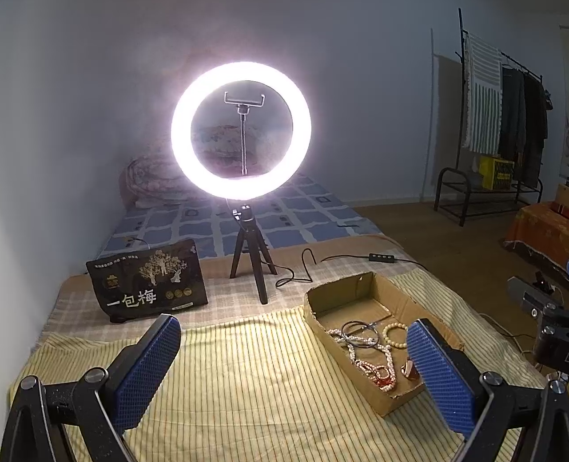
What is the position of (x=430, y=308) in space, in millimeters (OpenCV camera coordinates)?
(307, 162, 503)

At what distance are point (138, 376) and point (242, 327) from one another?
0.438 meters

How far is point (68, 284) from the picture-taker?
1.872ft

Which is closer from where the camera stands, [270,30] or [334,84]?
[270,30]

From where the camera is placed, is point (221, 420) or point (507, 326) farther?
point (507, 326)

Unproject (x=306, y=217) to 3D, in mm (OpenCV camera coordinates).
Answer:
(85, -51, 1046)

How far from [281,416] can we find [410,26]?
2.506 meters

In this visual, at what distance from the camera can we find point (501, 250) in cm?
136.7

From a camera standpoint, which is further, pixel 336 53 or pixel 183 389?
pixel 336 53

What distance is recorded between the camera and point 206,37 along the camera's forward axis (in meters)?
1.363

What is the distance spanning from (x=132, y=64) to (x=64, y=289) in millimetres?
1279

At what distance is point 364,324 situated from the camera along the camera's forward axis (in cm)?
47.6

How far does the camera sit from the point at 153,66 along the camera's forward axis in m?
1.347

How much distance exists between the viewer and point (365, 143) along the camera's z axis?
6.300 feet

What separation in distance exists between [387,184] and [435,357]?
2.210 metres

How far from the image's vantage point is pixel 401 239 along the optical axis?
5.176 feet

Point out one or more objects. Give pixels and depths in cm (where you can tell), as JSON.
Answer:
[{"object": "bare cloth", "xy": [246, 382], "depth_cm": 37.7}, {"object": "small tripod", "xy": [256, 262], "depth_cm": 57.3}, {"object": "black snack bag", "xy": [148, 286], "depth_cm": 50.0}, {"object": "lit ring light", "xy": [241, 128]}]

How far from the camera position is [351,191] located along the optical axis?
2058 mm
